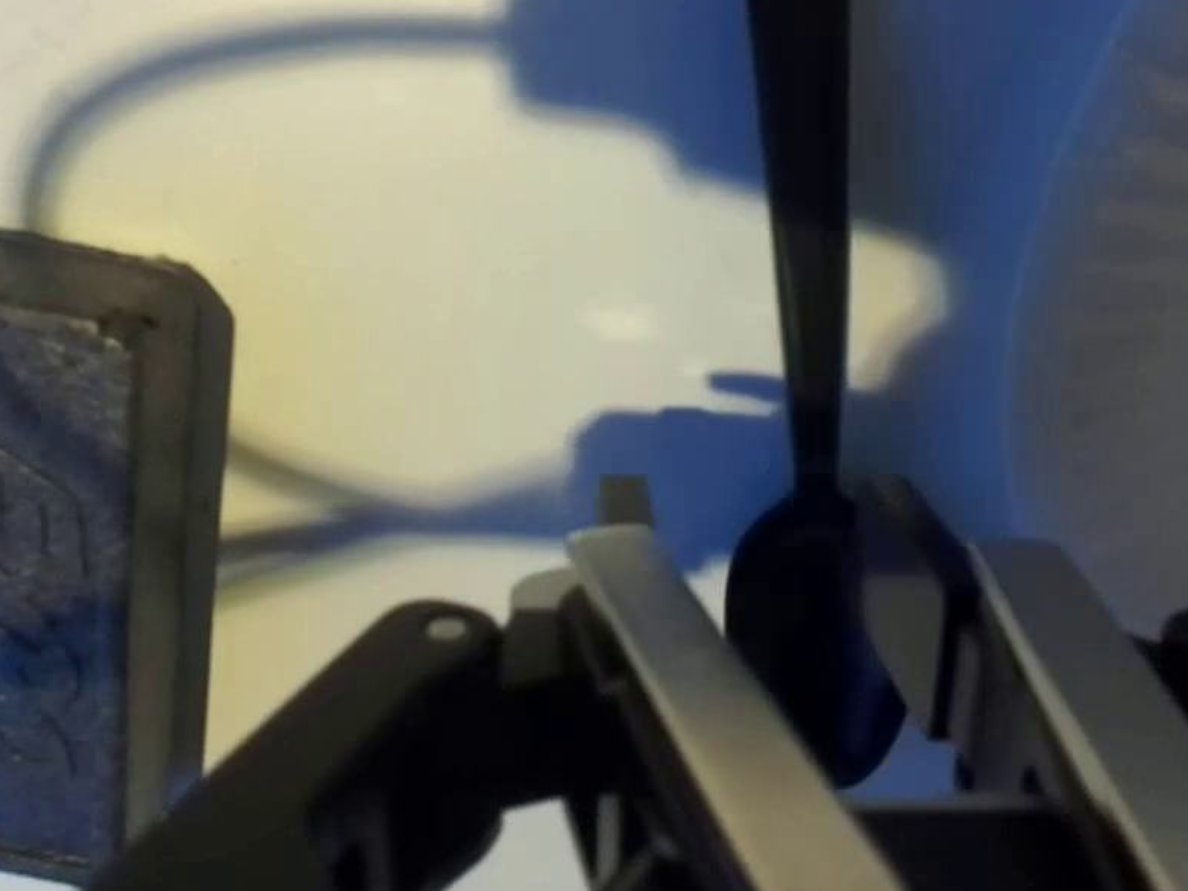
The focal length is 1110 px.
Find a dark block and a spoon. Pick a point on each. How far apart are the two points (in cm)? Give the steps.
Dark block: pixel (22, 556), depth ≈ 19.1 cm
Spoon: pixel (807, 147), depth ≈ 17.3 cm
Offset in the image plane ≈ 14.7 cm
Depth offset = 19.1 − 17.3 = 1.8 cm
Distance = √(offset in the image plane² + depth offset²) = √(14.7² + 1.8²) = 14.8 cm
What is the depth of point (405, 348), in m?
0.202
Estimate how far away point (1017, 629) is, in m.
0.122
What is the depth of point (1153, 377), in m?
0.185
